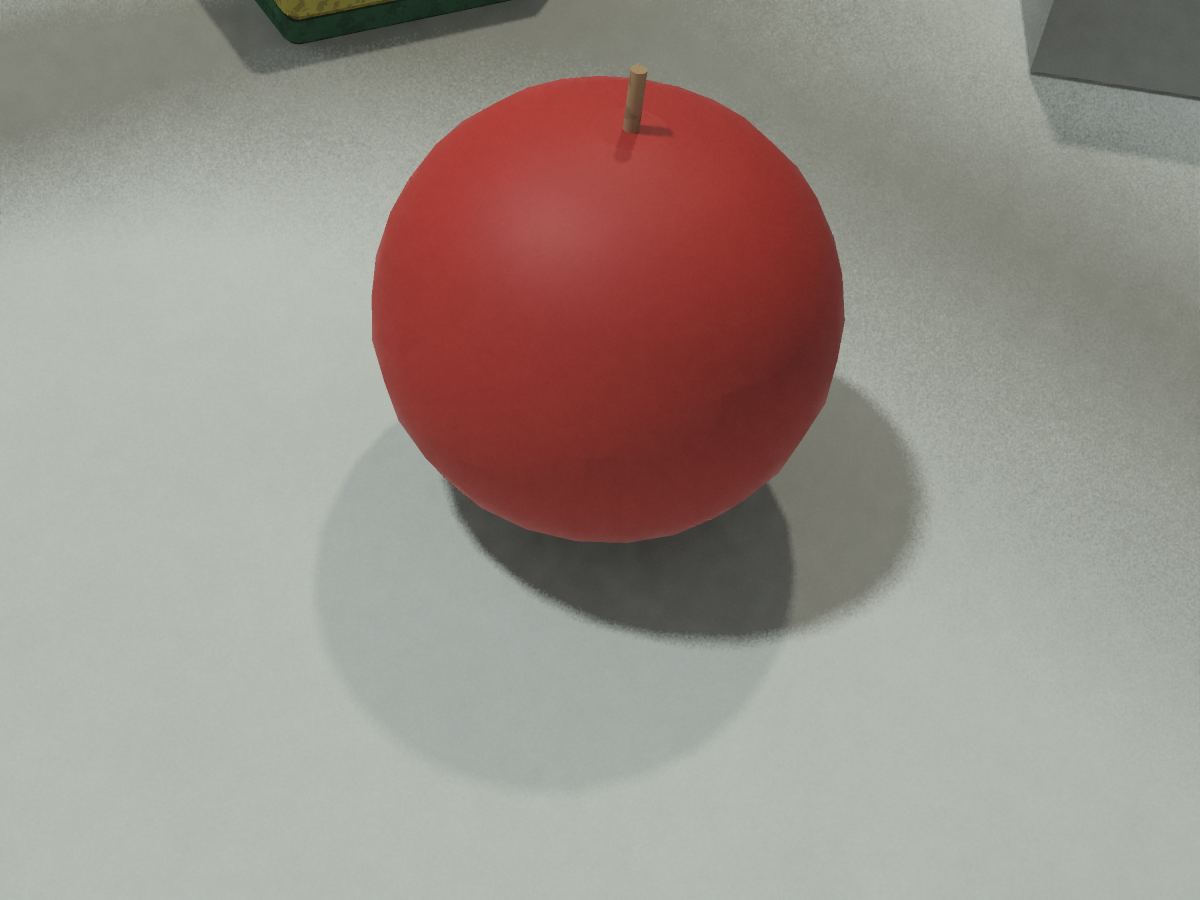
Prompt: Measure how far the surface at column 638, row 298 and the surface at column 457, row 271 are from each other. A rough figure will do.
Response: 1 inch

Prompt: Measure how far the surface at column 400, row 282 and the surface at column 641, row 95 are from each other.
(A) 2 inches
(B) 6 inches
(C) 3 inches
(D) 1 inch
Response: (A) 2 inches

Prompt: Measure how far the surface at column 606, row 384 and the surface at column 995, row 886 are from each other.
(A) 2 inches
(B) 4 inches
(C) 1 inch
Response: (B) 4 inches

